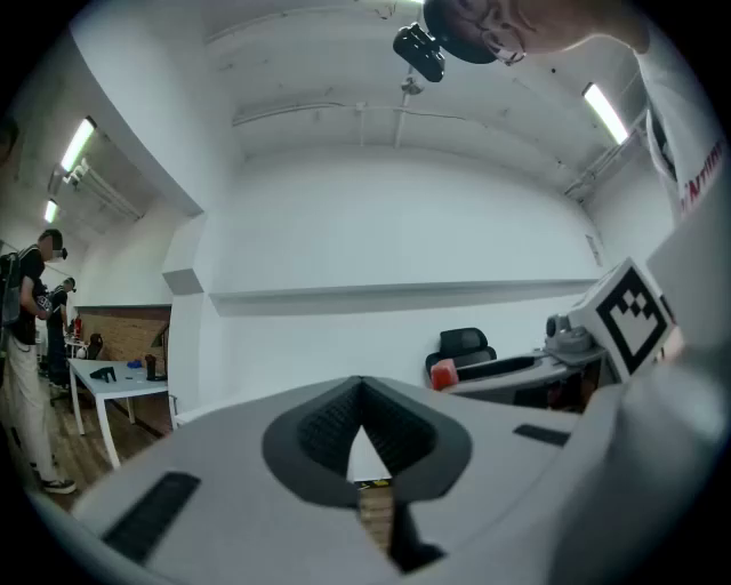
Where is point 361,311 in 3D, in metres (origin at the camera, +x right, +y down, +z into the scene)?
(-0.023, 0.121, 1.162)

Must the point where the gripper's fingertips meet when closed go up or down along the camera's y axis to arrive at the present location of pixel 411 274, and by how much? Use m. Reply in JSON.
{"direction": "up", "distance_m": 0.173}

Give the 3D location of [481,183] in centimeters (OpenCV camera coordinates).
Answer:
(113.3, -107.6, 132.3)

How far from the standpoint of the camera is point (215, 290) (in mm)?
1016

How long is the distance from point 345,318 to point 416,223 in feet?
2.764

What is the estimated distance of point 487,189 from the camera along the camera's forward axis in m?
1.309

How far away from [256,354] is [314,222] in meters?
1.030

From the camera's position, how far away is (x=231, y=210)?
118.9 cm

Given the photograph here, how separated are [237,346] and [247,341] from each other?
0.331 ft

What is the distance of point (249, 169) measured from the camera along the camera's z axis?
4.309ft

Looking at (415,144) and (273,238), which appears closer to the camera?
(273,238)

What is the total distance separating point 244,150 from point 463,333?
2.575 m

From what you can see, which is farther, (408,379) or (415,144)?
(415,144)

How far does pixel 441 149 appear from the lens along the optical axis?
52.85 inches

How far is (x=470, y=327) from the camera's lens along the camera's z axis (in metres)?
1.144

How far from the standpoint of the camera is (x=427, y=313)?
3.829ft

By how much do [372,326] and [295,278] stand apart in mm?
597

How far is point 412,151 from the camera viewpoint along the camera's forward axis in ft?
4.527

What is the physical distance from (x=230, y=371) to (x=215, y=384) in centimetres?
16.8

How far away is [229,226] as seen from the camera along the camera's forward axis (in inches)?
45.26

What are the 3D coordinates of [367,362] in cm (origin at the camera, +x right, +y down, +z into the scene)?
(1.5, 45.3, 108.1)

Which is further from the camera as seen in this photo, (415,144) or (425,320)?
(415,144)

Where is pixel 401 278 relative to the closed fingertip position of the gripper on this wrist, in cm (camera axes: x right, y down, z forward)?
(22.1, -15.0, 95.6)

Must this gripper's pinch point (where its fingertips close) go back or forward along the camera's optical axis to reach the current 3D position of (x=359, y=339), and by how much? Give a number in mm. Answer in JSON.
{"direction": "forward", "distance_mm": 1006}

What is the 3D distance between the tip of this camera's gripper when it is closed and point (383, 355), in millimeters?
1054
